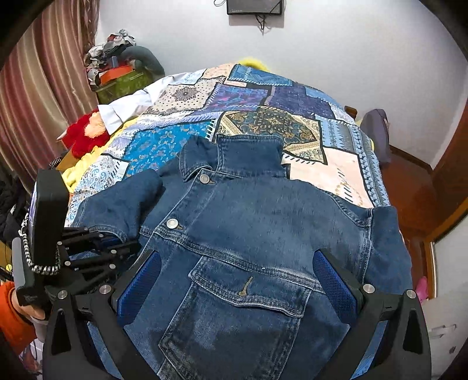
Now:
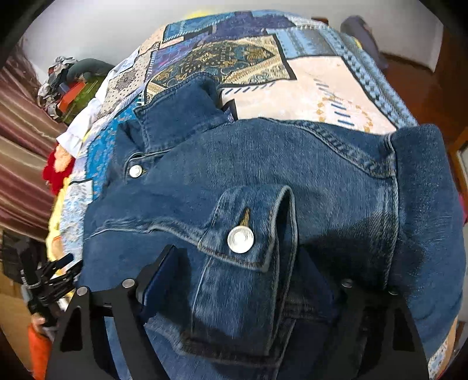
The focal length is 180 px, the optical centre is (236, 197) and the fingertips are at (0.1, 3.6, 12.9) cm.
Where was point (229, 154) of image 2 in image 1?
[288, 195]
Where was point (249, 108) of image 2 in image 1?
[298, 173]
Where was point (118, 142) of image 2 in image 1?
[188, 148]
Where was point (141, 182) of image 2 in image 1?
[210, 189]
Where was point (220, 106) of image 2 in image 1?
[281, 164]
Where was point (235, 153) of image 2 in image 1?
[292, 196]
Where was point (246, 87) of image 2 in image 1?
[297, 158]
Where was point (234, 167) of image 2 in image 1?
[288, 203]
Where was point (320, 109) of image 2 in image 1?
[337, 189]
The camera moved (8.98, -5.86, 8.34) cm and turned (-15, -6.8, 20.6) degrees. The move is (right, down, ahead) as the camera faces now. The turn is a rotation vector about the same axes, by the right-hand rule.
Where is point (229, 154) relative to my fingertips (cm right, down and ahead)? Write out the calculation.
Same point in image 1: (288, 195)
Lens distortion: small
With the camera's turn undone = (288, 195) rotated by (15, 6.8, -20.6) degrees = (302, 122)
Parallax in x = 302 - 229 = 73 px
Pixels from centre = 302 - 236 = 66 px
Depth = (focal length * move right - pixels from centre * move ahead) / parallax = (180 * 8.98 - 66 * 8.34) / 73 = (1616.4 - 550.44) / 73 = 1065.96 / 73 = 14.6 cm
Right of the camera = (x - centre x) * depth / focal length = (229 - 236) * 14.6 / 180 = -0.6 cm
Down from the camera = (y - centre y) * depth / focal length = (154 - 197) * 14.6 / 180 = -3.5 cm
Offset = (right, down, depth) - fingertips = (-0.6, -3.5, 14.6) - (0.1, 3.6, 12.9) = (-0.7, -7.1, 1.7) cm
Between the fingers? no
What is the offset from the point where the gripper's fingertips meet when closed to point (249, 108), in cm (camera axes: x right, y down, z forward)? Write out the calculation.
Same point in image 1: (298, 173)
Lens distortion: too large to triangulate
Depth: about 16.8 cm
Right of the camera: about 1.4 cm
Down from the camera: about -9.0 cm
Offset = (right, down, depth) - fingertips = (1.4, -9.0, 16.8) - (0.1, 3.6, 12.9) = (1.3, -12.6, 3.9) cm
Between the fingers? no
